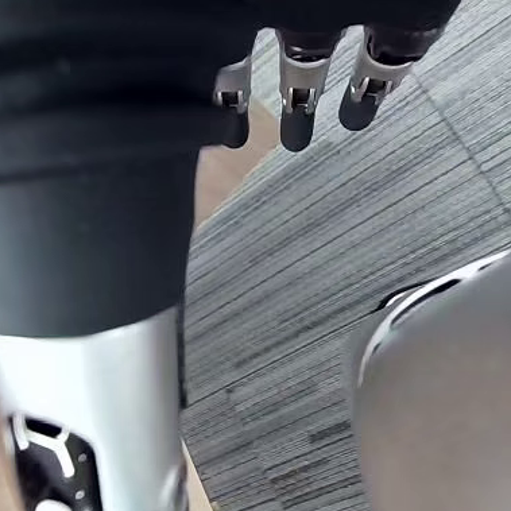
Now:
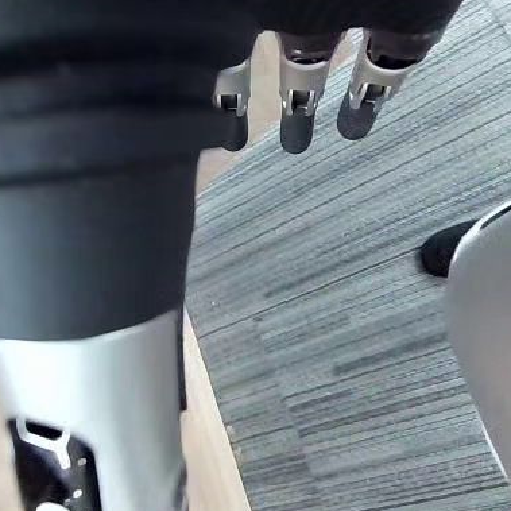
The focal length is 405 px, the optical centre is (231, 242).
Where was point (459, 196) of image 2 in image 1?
[405, 258]
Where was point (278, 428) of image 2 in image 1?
[261, 501]
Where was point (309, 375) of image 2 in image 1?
[286, 445]
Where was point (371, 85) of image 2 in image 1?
on the gripper
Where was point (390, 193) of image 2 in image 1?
[341, 259]
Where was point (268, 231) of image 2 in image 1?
[231, 301]
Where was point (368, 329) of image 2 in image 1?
[336, 396]
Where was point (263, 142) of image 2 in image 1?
[217, 214]
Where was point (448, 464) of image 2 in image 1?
out of view
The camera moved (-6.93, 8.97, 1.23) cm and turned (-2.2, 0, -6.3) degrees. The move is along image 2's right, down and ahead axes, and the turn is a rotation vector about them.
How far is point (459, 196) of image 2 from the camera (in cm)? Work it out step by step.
Match in image 1: (405, 258)
Lens distortion: small
Corrected for the turn = (405, 258) rotated by (2.2, 0, 6.3) degrees = (403, 261)
Parallax in y = 261 - 196 = 65 px
Pixels from centre = 261 - 242 = 19 px
Depth = (focal length * move down - pixels from centre * move ahead) / parallax = (405 * 8.97 - 19 * 1.23) / 65 = (3632.85 - 23.37) / 65 = 3609.48 / 65 = 55.5 cm
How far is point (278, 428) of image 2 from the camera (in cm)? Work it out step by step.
Match in image 1: (261, 501)
Lens distortion: small
Corrected for the turn = (261, 501) rotated by (2.2, 0, 6.3) degrees = (233, 481)
Parallax in y = 481 - 428 = 53 px
Pixels from centre = 481 - 242 = 239 px
Depth = (focal length * move down - pixels from centre * move ahead) / parallax = (405 * 8.97 - 239 * 1.23) / 53 = (3632.85 - 293.97) / 53 = 3338.88 / 53 = 63.0 cm
